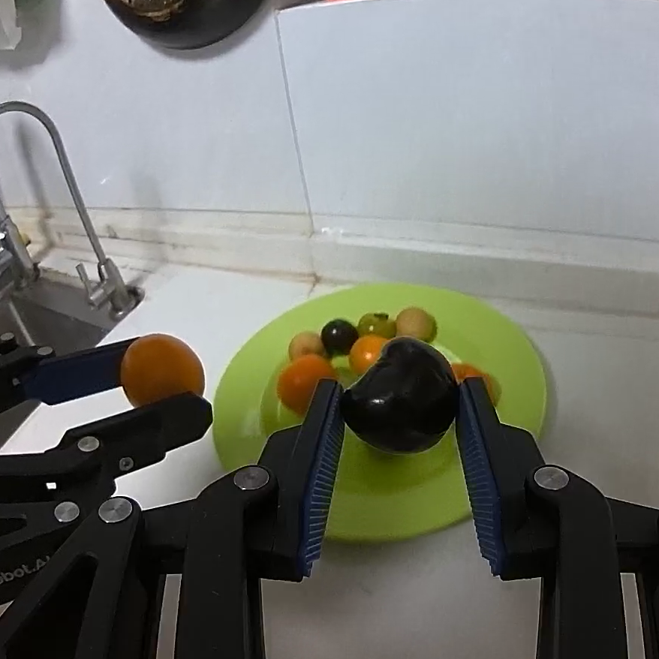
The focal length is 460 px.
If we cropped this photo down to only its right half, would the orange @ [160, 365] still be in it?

No

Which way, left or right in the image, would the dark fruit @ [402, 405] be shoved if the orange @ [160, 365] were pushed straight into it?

Right

